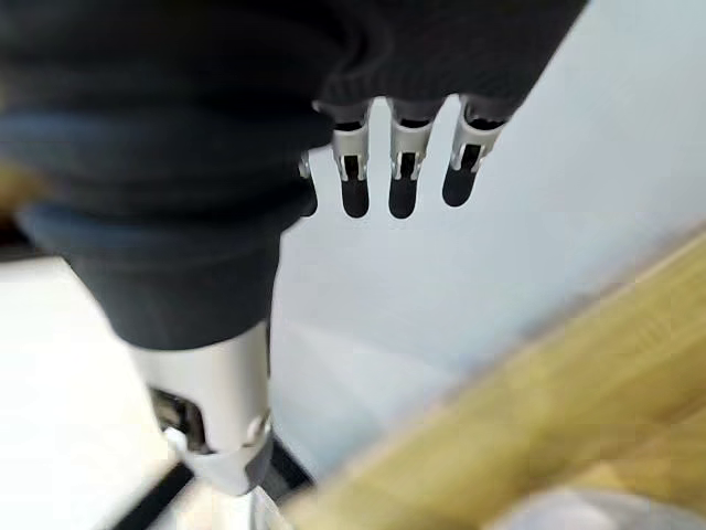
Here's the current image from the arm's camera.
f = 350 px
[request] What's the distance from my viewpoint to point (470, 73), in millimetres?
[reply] 73 mm.
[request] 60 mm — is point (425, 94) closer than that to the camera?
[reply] No.
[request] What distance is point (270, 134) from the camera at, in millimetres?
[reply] 51 mm.
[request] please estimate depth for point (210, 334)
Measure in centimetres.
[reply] 6.3 cm.
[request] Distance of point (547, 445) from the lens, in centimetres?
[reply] 19.4 cm.
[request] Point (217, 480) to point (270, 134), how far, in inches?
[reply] 3.3 in.
